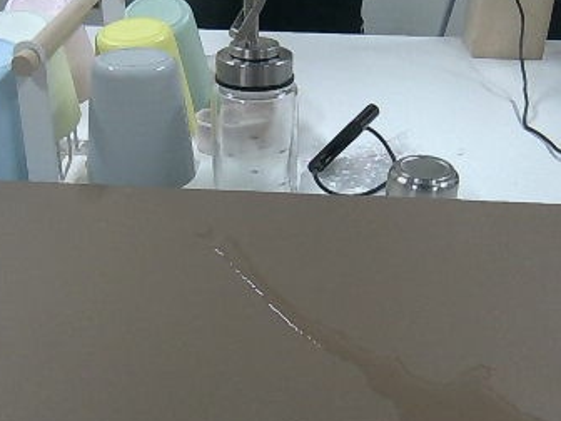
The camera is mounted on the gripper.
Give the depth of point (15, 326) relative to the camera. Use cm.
35.5 cm

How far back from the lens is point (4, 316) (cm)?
36.1 cm

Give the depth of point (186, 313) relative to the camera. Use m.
0.367 m

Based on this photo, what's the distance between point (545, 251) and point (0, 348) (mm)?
283 mm

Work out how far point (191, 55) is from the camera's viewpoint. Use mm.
625 mm

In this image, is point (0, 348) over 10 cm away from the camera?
yes

